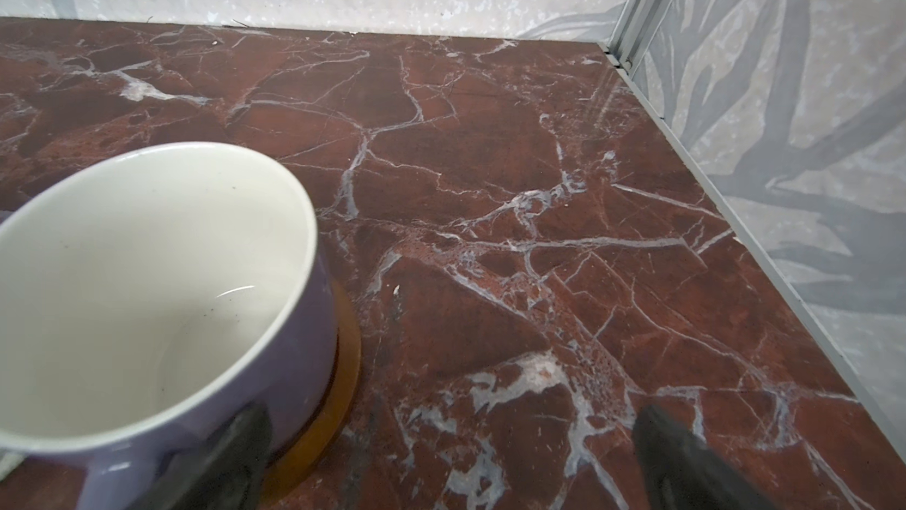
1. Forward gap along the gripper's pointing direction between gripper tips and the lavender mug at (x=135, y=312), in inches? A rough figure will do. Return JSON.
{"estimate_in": 2}
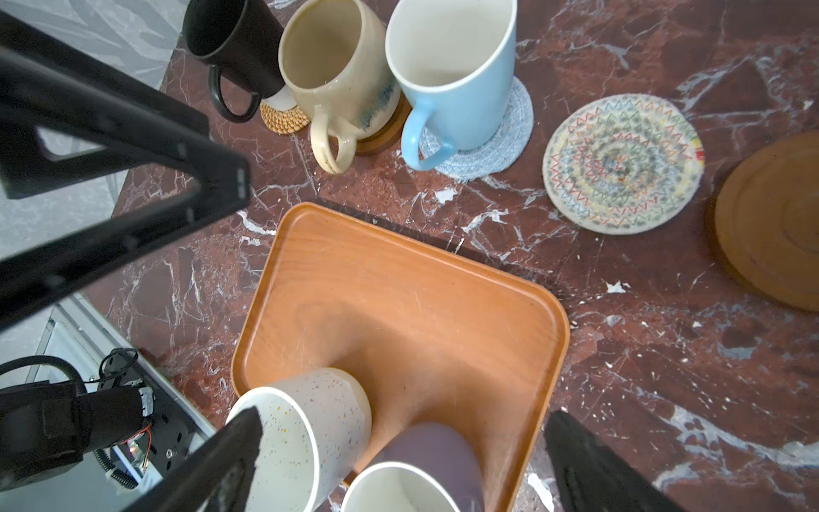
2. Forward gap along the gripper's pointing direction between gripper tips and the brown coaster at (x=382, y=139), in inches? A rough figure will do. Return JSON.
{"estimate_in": 10}
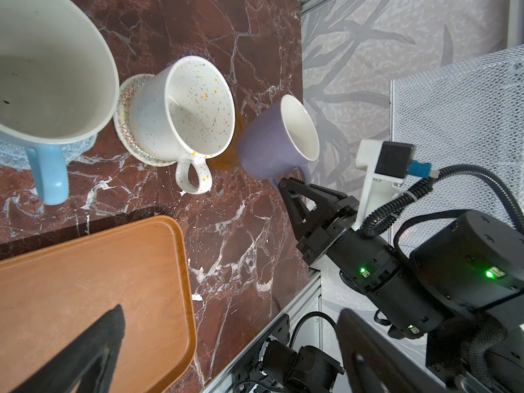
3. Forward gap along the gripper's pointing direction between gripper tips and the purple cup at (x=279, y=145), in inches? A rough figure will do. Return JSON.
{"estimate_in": 8}
